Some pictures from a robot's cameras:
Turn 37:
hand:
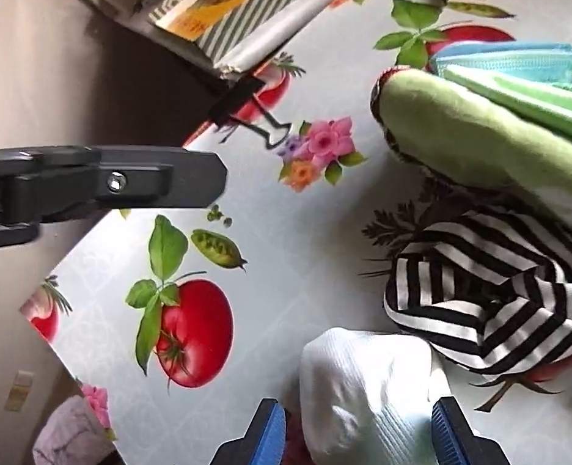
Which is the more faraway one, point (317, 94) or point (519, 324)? point (317, 94)
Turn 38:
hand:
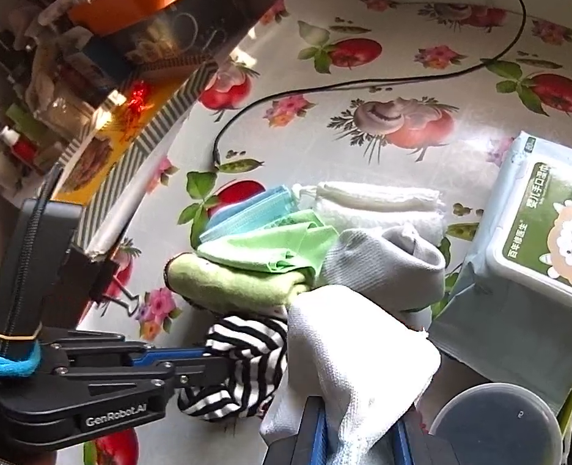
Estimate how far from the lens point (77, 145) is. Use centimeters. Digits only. 60.7
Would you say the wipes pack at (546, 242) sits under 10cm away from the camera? No.
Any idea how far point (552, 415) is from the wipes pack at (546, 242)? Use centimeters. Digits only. 9.3
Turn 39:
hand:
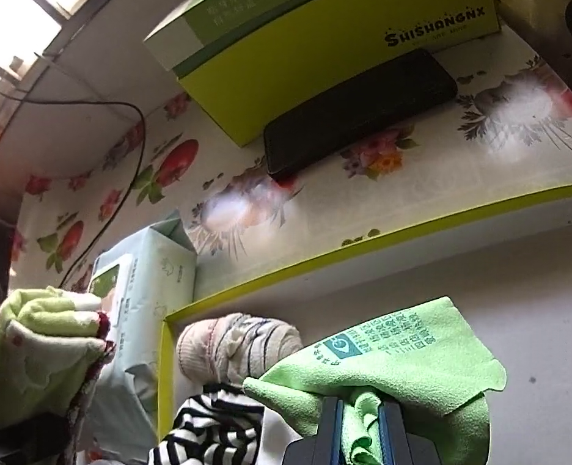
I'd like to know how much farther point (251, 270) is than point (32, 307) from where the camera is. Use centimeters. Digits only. 15.6
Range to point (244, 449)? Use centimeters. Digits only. 17.0
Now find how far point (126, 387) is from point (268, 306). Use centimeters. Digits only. 10.7
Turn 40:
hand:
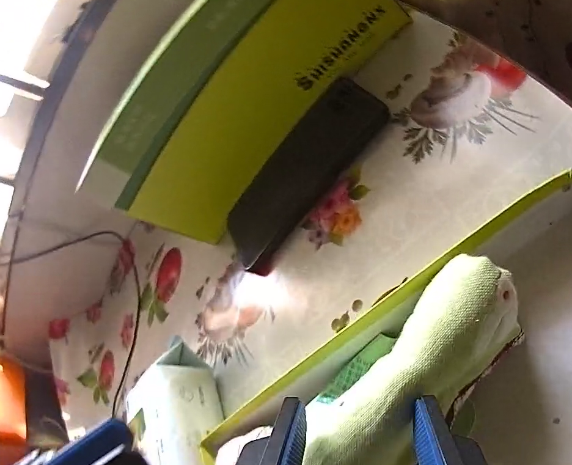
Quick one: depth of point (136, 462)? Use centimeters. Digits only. 11.2
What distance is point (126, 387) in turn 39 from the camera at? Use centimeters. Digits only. 20.8
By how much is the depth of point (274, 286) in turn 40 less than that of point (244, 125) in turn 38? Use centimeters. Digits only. 15.1
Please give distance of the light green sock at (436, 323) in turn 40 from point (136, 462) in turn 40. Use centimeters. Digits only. 12.0
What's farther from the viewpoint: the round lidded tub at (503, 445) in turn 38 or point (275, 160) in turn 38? point (275, 160) in turn 38
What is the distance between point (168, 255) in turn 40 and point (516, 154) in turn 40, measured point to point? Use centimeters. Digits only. 39.2
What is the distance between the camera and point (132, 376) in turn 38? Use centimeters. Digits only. 16.9
